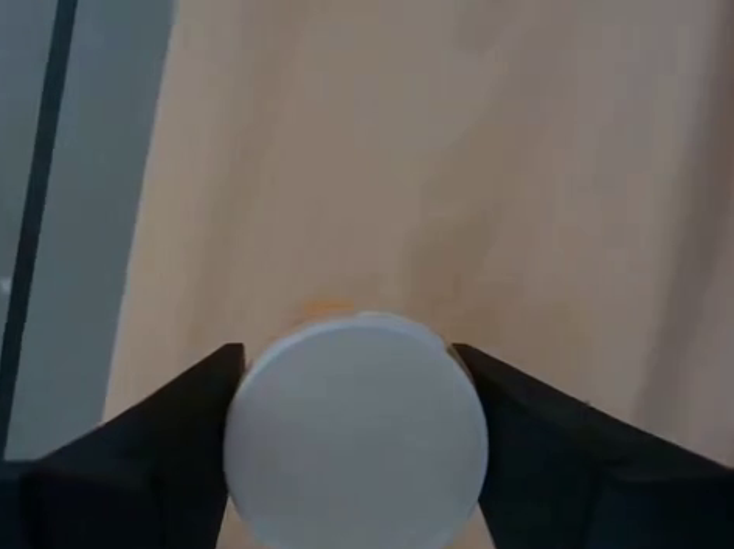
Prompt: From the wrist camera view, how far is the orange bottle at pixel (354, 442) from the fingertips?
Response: 2.8 cm

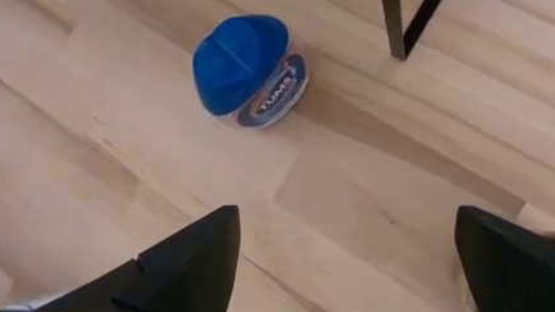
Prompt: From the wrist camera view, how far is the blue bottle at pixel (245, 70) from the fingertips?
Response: 15.4 cm

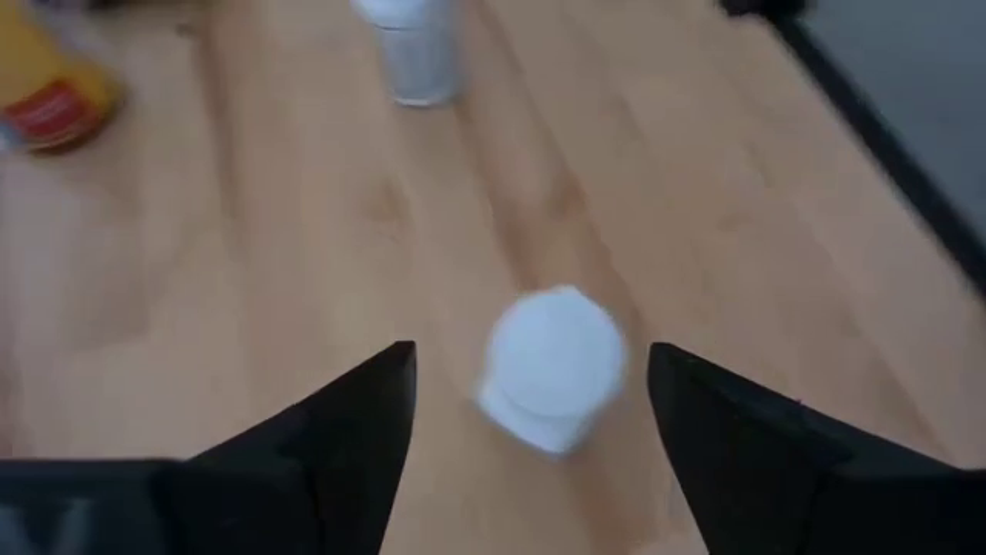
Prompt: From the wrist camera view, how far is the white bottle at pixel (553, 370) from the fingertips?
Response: 3.7 cm

